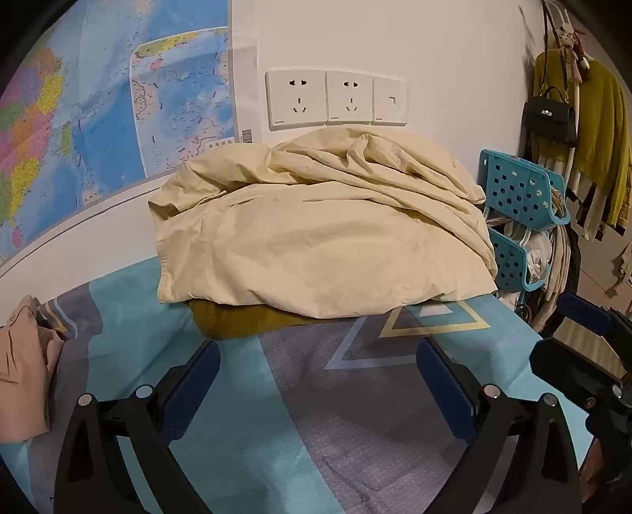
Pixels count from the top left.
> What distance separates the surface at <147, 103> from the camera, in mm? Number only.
198
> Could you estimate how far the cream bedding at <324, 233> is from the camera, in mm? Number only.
266
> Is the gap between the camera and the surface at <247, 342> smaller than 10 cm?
no
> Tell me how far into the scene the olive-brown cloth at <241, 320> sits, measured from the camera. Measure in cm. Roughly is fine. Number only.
27
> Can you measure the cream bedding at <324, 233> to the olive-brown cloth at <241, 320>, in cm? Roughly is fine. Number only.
14
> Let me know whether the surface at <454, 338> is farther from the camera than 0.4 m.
no
